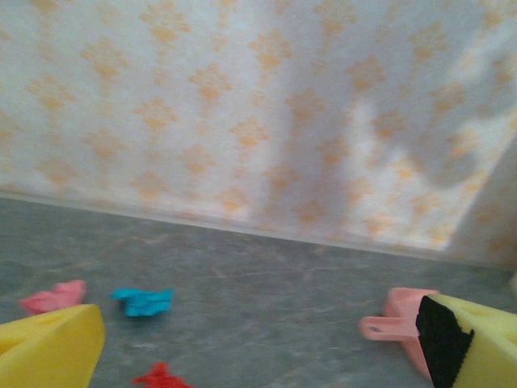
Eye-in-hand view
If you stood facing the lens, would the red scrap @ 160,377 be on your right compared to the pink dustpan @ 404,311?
Yes.

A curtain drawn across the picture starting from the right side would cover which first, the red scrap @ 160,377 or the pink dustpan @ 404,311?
The pink dustpan.

